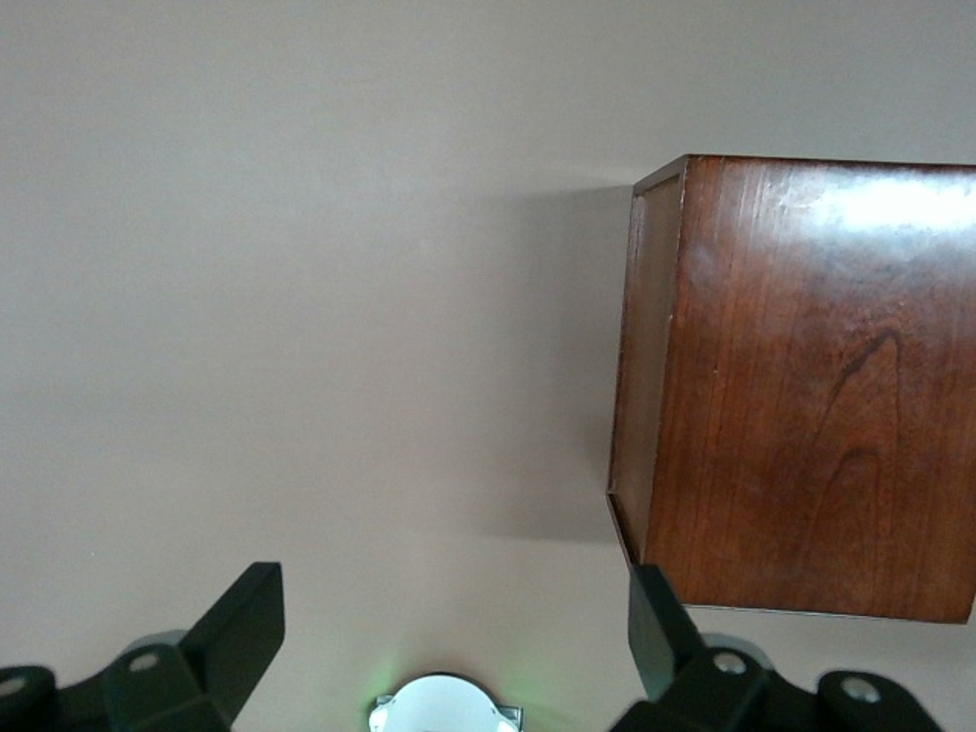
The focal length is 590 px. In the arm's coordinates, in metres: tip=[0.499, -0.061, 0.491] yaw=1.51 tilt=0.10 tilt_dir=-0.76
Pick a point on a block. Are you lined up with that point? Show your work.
Block: pixel (795, 456)
Spot straight below the gripper: (512, 354)
Offset right in the image ≈ 0.217 m
Offset up in the image ≈ -0.051 m
Image right, in the arm's axes = (cos(yaw), sin(yaw)) = (cos(1.51), sin(1.51)) = (0.061, 0.998)
Image up, in the arm's axes = (-sin(yaw), cos(yaw)) = (-0.998, 0.061)
Move = offset right × image right + offset up × image up = 0.217 × (0.061, 0.998) + (-0.051) × (-0.998, 0.061) = (0.064, 0.213) m
Goal = tip + move = (0.499, -0.061) + (0.064, 0.213) = (0.563, 0.152) m
Distance to move = √(0.064² + 0.213²) = 0.222 m
Lined up (within 0.02 m)? 0.222 ≥ 0.02, so no
